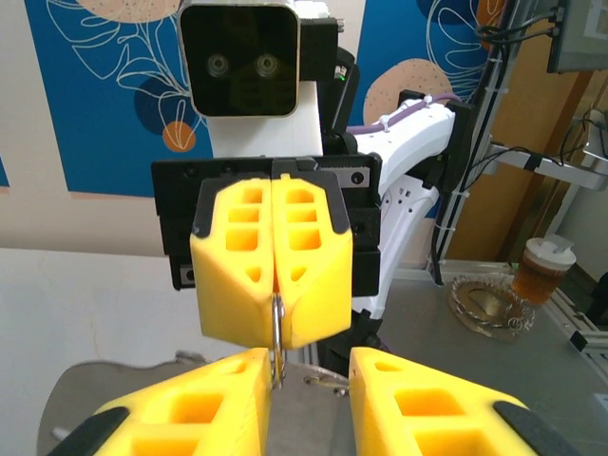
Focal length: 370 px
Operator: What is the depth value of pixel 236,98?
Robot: 14.5cm
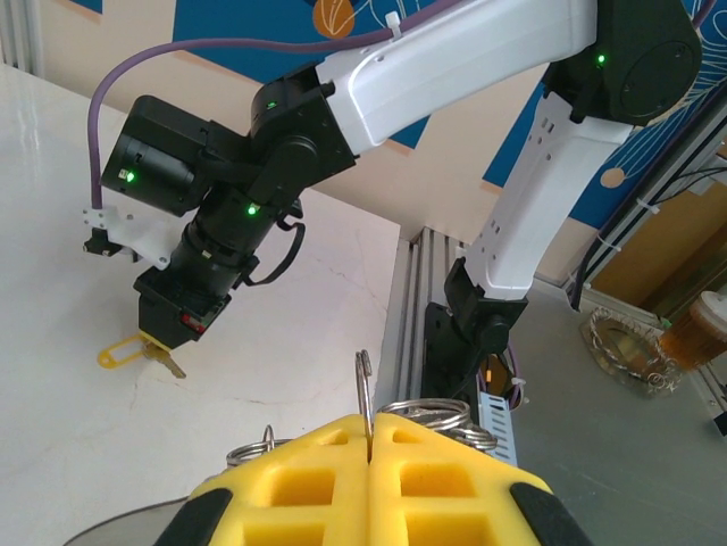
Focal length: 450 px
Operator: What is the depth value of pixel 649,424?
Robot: 62.7cm
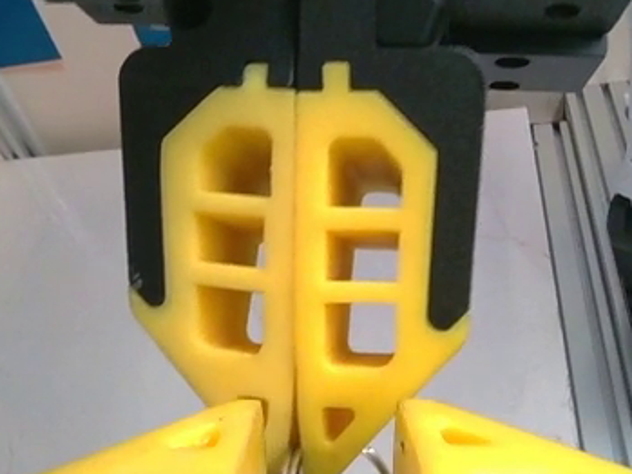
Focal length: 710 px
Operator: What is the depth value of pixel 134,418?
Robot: 64.3cm
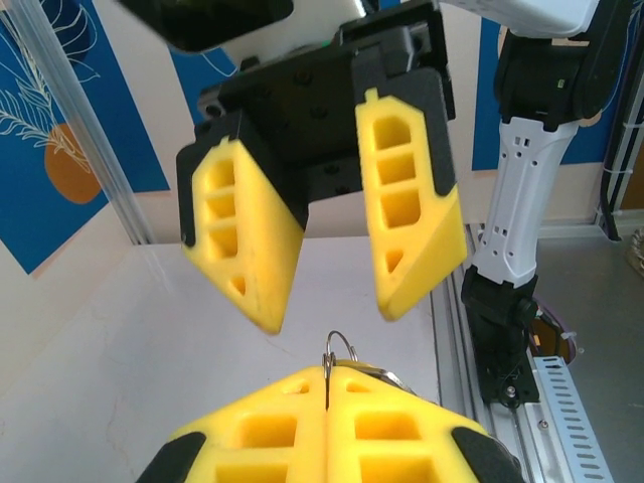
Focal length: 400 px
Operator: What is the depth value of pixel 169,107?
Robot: 78.6cm
